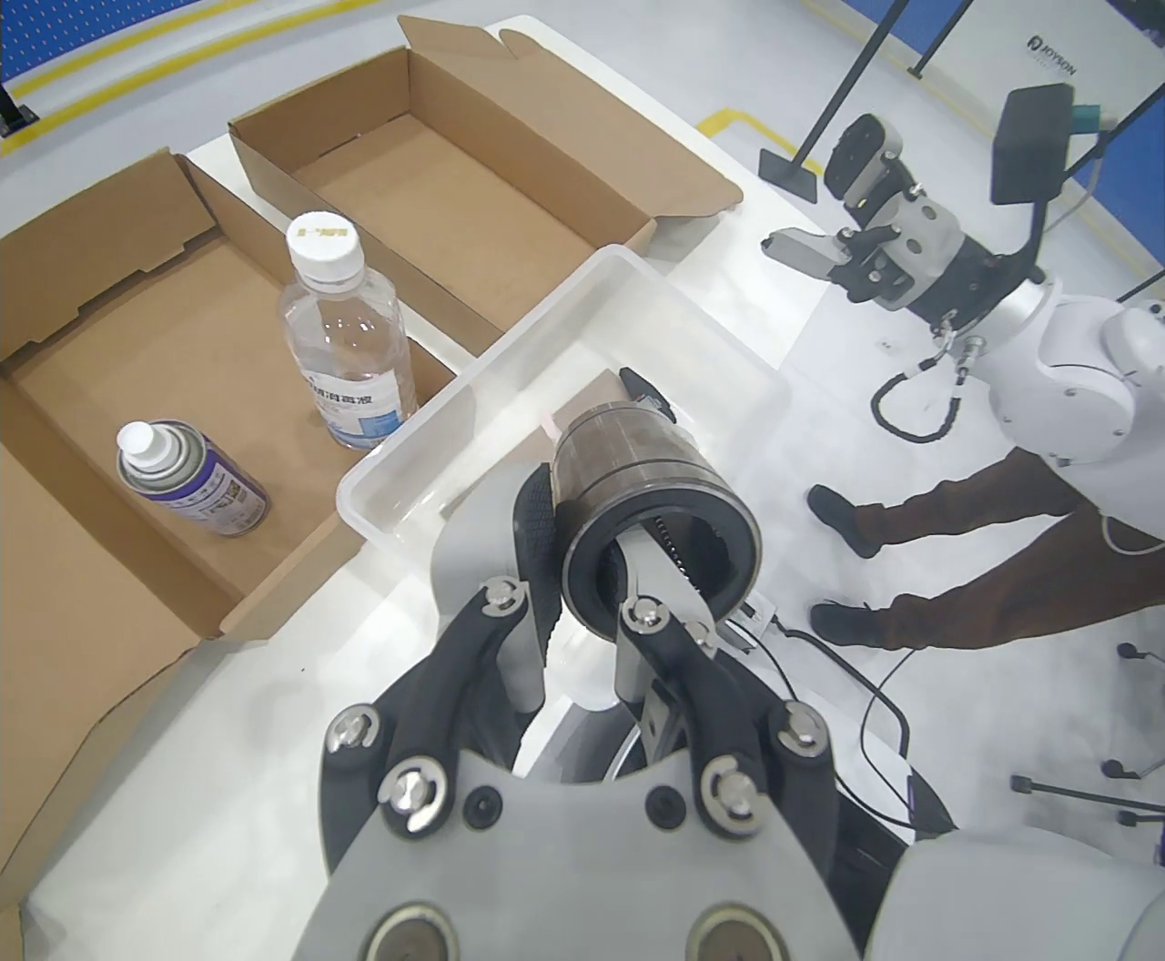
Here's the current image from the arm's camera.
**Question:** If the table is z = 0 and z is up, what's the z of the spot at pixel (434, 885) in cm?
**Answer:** 28.0 cm.

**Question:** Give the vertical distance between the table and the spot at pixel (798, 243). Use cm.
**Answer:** 18.4 cm.

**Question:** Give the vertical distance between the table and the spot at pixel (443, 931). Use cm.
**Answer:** 28.4 cm.

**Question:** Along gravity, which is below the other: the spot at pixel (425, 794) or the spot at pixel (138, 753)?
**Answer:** The spot at pixel (138, 753).

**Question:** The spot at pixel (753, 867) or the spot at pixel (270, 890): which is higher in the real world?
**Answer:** The spot at pixel (753, 867).

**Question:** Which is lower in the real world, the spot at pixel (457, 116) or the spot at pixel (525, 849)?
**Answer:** The spot at pixel (457, 116).

